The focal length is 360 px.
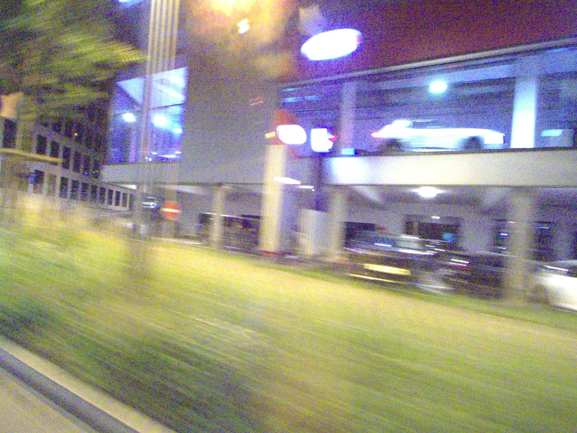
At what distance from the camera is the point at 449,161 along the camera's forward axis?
11.8 meters

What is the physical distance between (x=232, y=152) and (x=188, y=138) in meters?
2.98

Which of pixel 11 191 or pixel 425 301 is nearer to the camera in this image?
pixel 11 191

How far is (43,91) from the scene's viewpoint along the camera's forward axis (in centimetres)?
645

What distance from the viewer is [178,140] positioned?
1806cm

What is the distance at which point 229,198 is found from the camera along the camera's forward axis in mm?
27890

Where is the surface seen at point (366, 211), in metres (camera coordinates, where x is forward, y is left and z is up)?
(25.18, -5.42, 0.29)

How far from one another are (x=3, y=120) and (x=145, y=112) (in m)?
34.2

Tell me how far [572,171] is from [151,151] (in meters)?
11.3

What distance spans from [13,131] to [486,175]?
37204 mm

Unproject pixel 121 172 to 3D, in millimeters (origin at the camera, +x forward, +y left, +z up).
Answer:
(19828, 9447, 2386)

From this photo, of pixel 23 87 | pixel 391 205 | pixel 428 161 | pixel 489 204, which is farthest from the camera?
pixel 391 205

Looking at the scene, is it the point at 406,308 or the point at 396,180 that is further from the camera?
the point at 396,180

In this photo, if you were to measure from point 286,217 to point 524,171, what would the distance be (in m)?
7.12

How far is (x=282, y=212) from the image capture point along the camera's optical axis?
33.4 feet

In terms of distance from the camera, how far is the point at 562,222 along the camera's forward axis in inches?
818

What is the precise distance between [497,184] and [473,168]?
31.9 inches

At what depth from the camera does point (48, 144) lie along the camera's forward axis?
3651cm

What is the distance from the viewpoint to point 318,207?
12.5 m

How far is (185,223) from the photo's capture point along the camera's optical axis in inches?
1239

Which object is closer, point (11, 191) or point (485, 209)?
point (11, 191)

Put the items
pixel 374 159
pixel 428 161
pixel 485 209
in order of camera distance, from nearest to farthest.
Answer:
pixel 428 161 → pixel 374 159 → pixel 485 209

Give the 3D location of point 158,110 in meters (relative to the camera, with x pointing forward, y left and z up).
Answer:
(4.45, 1.64, 1.28)
